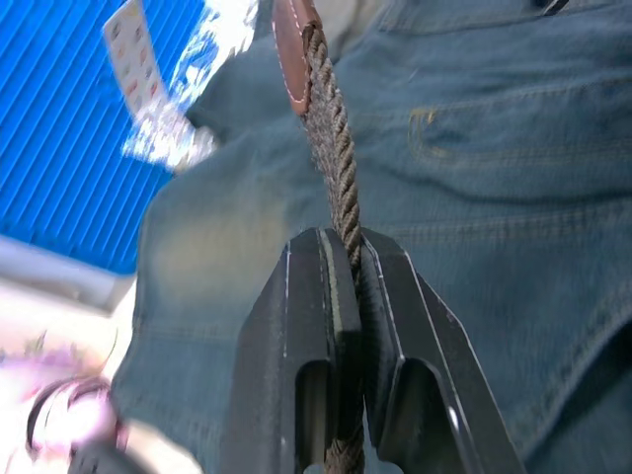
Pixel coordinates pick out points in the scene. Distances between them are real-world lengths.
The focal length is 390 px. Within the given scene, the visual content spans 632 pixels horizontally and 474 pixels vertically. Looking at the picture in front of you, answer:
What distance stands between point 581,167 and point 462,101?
0.09 m

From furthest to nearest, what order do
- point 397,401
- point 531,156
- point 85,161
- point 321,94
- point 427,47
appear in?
point 85,161, point 427,47, point 531,156, point 321,94, point 397,401

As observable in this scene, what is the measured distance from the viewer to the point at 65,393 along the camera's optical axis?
296mm

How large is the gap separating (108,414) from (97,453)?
0.085 ft

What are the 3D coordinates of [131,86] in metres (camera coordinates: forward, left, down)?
(0.425, 0.201, -0.164)

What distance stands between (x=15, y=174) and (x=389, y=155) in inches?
14.10

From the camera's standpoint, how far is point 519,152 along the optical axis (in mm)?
218

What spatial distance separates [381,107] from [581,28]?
128mm

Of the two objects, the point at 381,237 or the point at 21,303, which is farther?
the point at 21,303

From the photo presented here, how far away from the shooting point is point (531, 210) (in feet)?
0.67

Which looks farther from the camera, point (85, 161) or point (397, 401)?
point (85, 161)

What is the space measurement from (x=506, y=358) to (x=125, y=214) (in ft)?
1.33

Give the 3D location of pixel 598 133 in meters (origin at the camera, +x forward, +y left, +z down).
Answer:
(0.196, -0.146, -0.052)

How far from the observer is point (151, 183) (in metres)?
0.45

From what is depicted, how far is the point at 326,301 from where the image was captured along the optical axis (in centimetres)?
6.4

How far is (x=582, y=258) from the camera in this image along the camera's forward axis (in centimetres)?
17.9

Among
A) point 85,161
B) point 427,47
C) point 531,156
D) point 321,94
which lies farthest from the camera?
point 85,161

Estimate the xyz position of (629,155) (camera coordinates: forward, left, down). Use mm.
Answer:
(183, -150, -38)

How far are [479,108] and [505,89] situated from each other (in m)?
0.02

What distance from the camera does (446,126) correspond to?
25.0cm

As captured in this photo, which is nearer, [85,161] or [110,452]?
[110,452]

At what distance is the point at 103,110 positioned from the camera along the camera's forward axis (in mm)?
416

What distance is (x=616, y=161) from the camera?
18.5 cm
